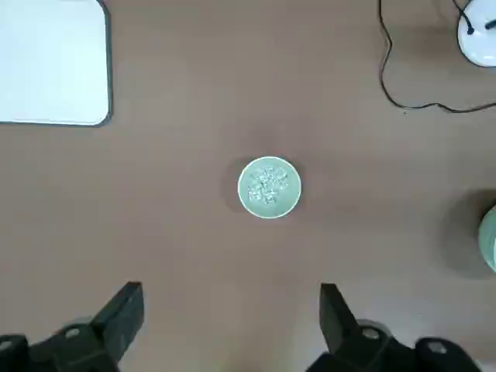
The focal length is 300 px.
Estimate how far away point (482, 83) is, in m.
0.583
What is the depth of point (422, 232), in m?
0.640
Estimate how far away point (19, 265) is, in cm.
66.7
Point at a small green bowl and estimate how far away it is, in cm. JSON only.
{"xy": [288, 197], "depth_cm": 60.9}
